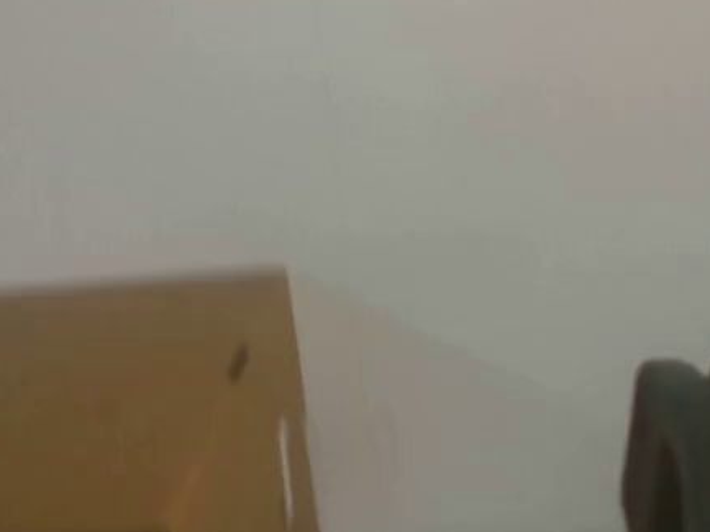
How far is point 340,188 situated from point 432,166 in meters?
0.07

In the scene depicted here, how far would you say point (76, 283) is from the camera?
2.414ft

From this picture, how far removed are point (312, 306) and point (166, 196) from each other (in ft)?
0.44

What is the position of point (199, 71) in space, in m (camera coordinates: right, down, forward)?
(-0.105, -0.131, 0.663)

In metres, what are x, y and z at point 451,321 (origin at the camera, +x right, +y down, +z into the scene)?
(0.071, 0.040, 0.730)

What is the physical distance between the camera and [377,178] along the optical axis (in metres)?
0.69

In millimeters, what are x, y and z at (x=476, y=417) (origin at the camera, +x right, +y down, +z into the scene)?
(93, 116, 766)

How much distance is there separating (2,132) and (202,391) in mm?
268

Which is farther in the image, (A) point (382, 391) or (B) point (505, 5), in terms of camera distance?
(A) point (382, 391)

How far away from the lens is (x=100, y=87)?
2.204 feet

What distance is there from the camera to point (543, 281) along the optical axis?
2.334 ft

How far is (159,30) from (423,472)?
1.295ft

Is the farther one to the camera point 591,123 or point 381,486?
point 381,486

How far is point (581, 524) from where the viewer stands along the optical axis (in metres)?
0.80

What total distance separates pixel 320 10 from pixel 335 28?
15mm

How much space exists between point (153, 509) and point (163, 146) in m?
0.31

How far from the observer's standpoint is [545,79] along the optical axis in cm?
65.4

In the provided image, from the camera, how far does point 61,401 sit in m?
0.56

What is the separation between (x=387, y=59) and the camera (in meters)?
0.65

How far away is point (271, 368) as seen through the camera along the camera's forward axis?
64.7cm
